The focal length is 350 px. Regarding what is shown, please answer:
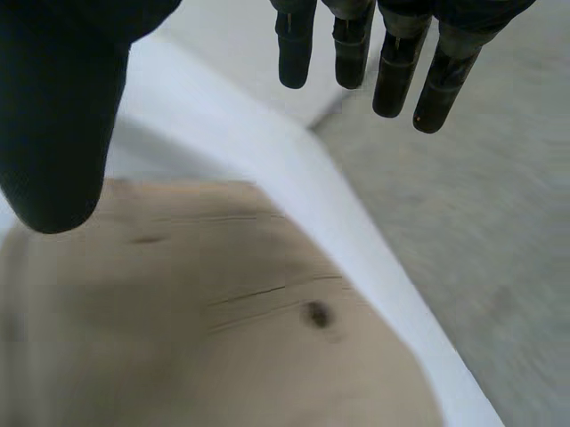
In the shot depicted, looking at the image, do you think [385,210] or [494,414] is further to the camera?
[385,210]

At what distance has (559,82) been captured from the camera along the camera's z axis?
571 millimetres

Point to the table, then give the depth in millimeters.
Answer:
(268,151), 623 millimeters

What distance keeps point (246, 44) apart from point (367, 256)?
0.49 metres

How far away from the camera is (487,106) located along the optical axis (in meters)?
0.64

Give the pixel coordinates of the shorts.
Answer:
[223,330]

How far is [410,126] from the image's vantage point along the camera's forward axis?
748 mm

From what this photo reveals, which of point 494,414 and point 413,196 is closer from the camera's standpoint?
point 494,414

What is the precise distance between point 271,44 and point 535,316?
686mm

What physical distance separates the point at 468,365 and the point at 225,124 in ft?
1.81

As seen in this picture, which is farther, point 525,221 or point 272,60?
point 272,60

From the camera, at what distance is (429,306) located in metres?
0.62

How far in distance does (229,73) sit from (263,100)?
4.14 inches

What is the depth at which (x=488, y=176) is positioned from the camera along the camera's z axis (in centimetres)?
61.2

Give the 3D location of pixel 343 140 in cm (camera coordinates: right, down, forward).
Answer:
(15.2, -17.2, 86.8)

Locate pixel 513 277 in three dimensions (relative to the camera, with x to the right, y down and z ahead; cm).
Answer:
(36.5, 10.5, 54.7)

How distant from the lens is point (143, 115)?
42.7 cm

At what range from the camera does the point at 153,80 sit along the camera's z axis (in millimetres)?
493

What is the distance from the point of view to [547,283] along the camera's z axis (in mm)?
516
